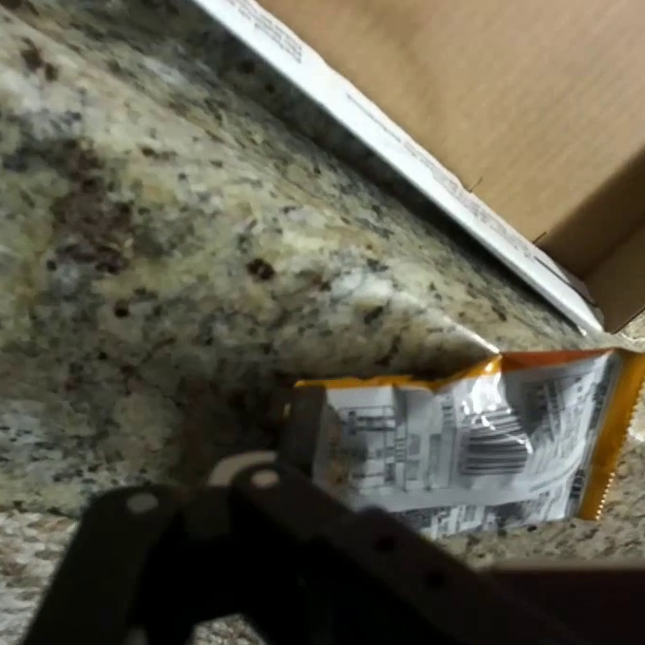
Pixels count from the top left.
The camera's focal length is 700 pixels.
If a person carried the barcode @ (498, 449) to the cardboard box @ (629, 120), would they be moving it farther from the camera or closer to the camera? farther
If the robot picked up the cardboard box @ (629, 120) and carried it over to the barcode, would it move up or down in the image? down
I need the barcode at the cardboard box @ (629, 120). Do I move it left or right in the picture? right
